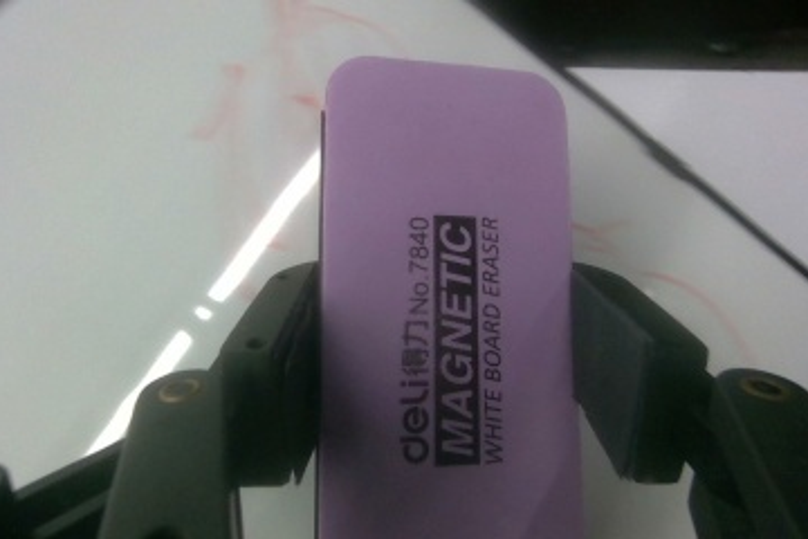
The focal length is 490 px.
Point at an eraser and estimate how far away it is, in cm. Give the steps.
Position in the image: (450, 436)
Edges: (322, 298), (568, 298)
Size in the image = 568 - 322 = 246 px
Physical size ~ 4.6 cm
Distance = focal length * physical size / size in the image = 490 * 4.6 / 246 = 9.2 cm
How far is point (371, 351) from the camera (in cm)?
8.6
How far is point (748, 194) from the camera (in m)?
0.255
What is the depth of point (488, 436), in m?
0.087
